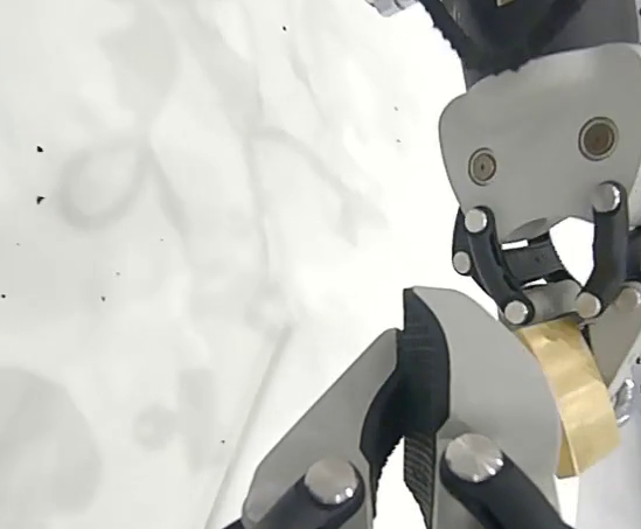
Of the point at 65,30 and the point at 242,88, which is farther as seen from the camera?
the point at 242,88

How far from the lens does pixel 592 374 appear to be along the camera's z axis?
159 mm

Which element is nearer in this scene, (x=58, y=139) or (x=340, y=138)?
(x=58, y=139)

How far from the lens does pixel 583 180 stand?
6.27 inches

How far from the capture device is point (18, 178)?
0.229 m

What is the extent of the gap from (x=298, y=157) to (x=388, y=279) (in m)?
0.096

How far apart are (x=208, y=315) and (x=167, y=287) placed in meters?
0.024

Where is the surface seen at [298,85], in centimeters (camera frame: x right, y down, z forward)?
(-1.1, -10.4, 34.1)

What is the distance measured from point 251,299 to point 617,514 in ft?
9.549

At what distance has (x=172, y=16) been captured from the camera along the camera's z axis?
0.292 meters

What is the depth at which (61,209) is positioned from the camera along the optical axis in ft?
0.779

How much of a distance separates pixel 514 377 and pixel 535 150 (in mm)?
89

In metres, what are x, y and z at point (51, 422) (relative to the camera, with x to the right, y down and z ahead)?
(-0.103, 0.061, 0.216)

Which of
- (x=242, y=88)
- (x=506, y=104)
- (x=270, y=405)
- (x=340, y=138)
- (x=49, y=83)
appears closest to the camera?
(x=506, y=104)

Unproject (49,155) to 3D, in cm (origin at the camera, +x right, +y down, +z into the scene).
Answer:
(-10.9, -4.3, 23.9)

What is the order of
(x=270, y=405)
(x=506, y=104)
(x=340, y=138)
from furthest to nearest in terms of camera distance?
(x=340, y=138) → (x=270, y=405) → (x=506, y=104)

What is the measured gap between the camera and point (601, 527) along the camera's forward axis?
7.589ft

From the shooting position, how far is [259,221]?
0.992 ft

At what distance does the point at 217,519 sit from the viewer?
9.80 inches

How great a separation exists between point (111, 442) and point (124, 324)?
50mm

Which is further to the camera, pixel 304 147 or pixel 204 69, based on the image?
pixel 304 147

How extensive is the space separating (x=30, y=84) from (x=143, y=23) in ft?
0.217

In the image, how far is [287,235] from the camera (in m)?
0.313
